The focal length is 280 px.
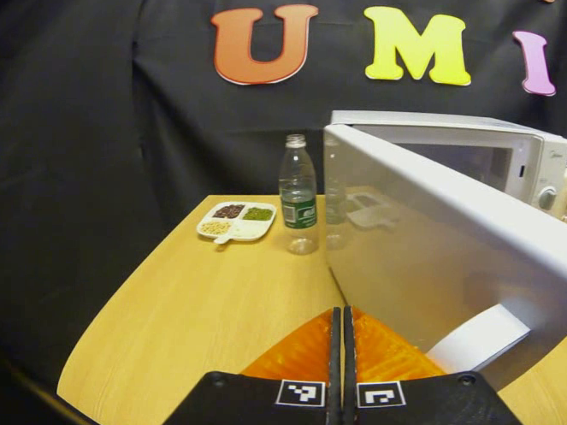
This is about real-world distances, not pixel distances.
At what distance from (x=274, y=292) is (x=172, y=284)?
16.1cm

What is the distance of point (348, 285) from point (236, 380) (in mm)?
246

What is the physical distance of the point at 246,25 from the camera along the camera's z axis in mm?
591

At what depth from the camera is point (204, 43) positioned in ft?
2.01

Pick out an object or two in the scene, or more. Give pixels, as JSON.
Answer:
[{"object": "water bottle", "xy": [298, 193]}]

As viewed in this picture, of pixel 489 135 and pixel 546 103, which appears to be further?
pixel 546 103

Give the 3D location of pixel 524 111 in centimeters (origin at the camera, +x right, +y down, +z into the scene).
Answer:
(76.4, -37.4, 57.1)

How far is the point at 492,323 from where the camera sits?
0.259 ft

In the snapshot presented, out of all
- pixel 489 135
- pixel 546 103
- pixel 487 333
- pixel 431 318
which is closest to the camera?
pixel 487 333

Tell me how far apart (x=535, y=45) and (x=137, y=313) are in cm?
131.7

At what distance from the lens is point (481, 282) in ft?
0.32

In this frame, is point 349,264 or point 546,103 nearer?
point 349,264

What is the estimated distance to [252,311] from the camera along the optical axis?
0.34 meters

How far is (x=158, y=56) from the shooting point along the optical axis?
619 millimetres

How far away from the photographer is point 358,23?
0.57 m

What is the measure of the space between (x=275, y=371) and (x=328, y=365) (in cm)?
2.1

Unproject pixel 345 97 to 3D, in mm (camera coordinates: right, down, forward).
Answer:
(156, -352, 666)

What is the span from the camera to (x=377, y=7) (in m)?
0.55
